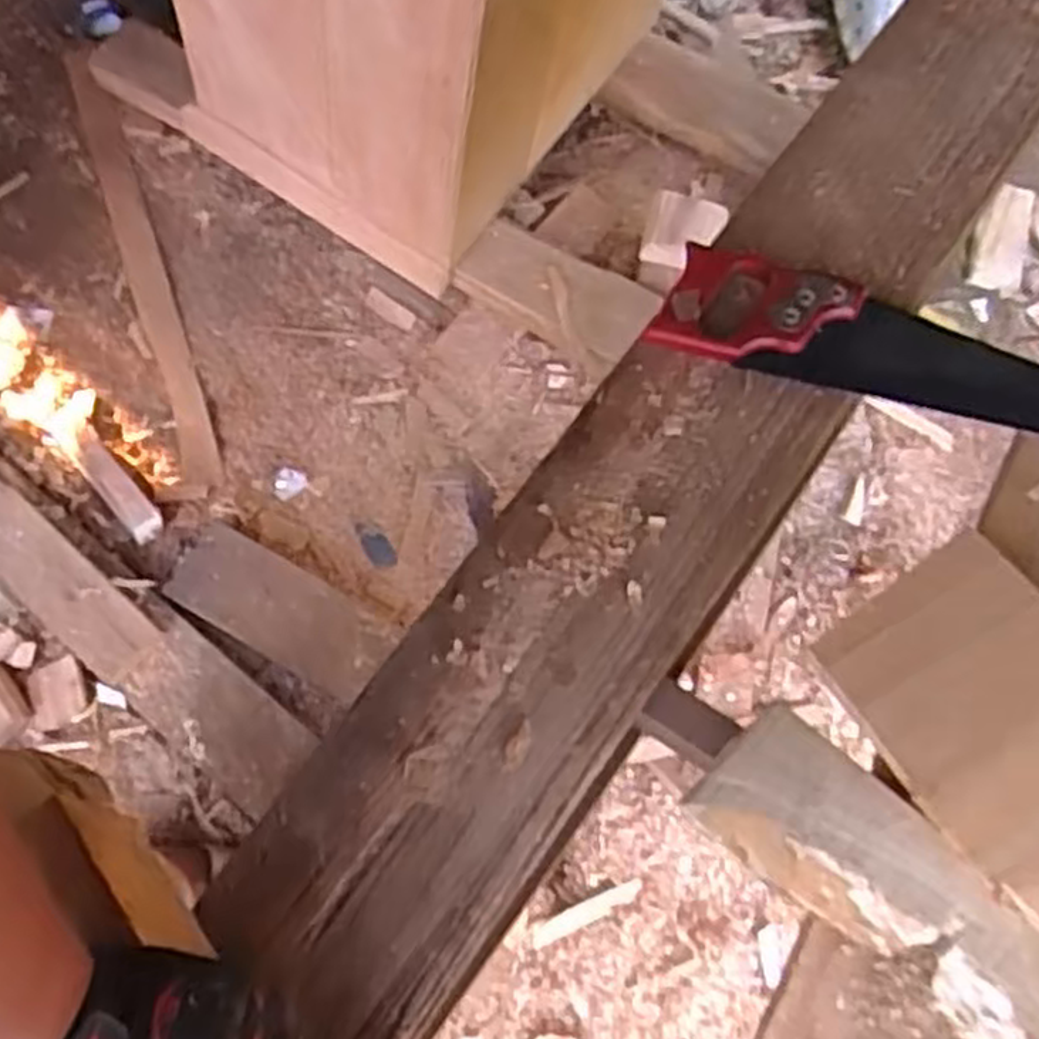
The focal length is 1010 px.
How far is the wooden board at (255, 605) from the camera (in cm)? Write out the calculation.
Edges: (183, 550), (371, 673)
Actual span ≈ 29.8 cm
Apparent span = √((371 - 183)² + (673 - 550)²) = 225 px
Distance = focal length × actual span / apparent span = 1010 × 29.8 / 225 = 133.8 cm
